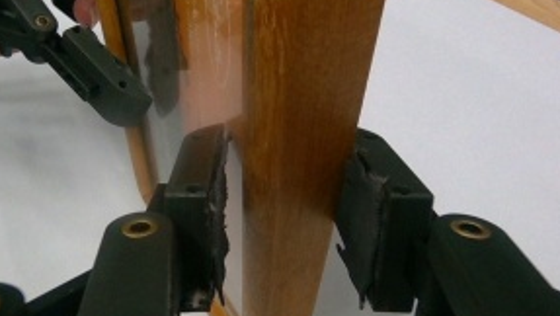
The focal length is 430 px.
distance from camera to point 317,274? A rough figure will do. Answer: Approximately 5 in.
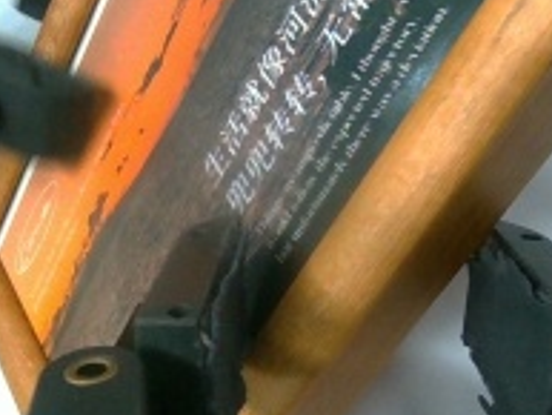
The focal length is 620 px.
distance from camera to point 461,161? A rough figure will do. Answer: Approximately 3 in.
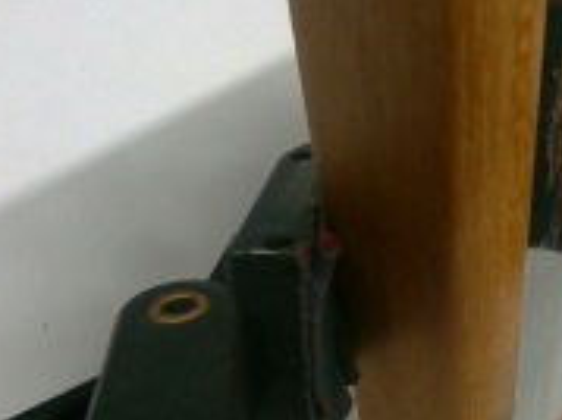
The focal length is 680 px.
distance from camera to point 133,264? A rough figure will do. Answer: Approximately 7 in.
